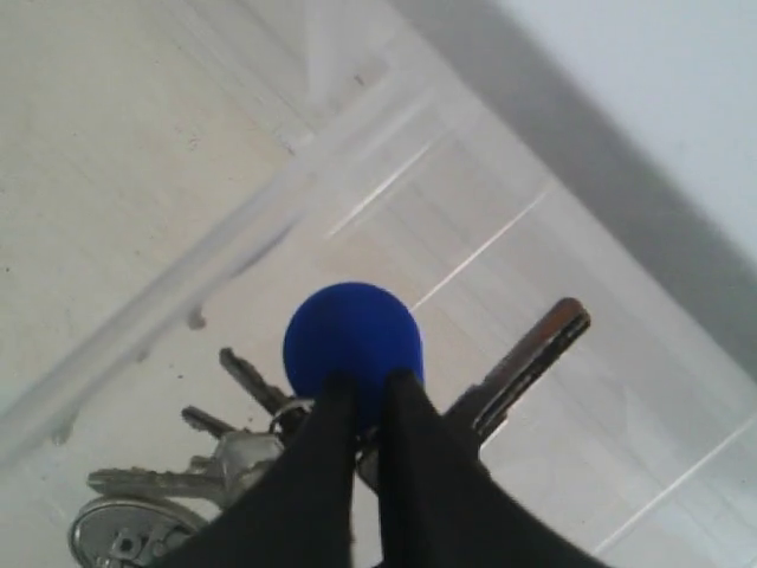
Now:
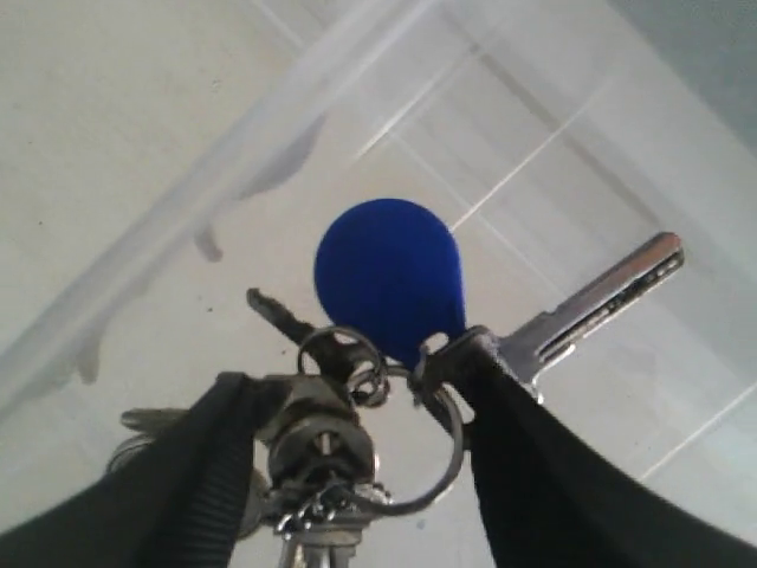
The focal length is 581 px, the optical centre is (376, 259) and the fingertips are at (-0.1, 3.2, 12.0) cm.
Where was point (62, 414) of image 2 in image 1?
[32, 475]
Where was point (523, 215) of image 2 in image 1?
[480, 296]
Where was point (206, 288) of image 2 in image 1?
[186, 353]
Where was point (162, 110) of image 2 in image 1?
[139, 166]
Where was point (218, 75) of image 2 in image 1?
[195, 133]
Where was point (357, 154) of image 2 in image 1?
[329, 233]
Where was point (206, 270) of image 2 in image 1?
[188, 337]
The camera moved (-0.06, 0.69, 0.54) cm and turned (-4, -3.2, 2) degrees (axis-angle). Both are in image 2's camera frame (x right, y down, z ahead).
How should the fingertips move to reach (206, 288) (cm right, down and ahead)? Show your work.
Same point in image 1: (186, 353)
Lens distortion: too large to triangulate
Estimated depth: about 26.8 cm
Right of the camera = (x - centre x) * depth / focal length = (206 - 376) * 26.8 / 581 = -7.8 cm
Down from the camera = (y - centre y) * depth / focal length = (288 - 259) * 26.8 / 581 = 1.3 cm
From the fingertips = (right, down, depth) - fingertips = (-7.8, 1.3, 26.8) - (-0.1, 3.2, 12.0) = (-7.7, -1.9, 14.8) cm
Would the fingertips close on that exact spot? no
